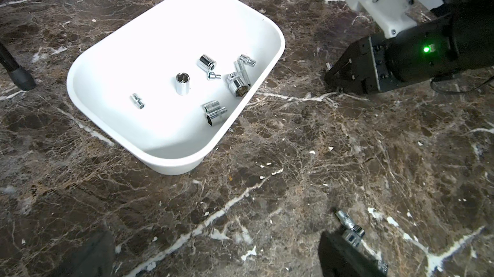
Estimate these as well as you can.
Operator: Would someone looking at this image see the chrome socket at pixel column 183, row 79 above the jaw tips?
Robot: Yes.
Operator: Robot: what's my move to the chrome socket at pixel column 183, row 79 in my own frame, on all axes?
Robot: Left 5 centimeters, up 1 centimeter and forward 22 centimeters.
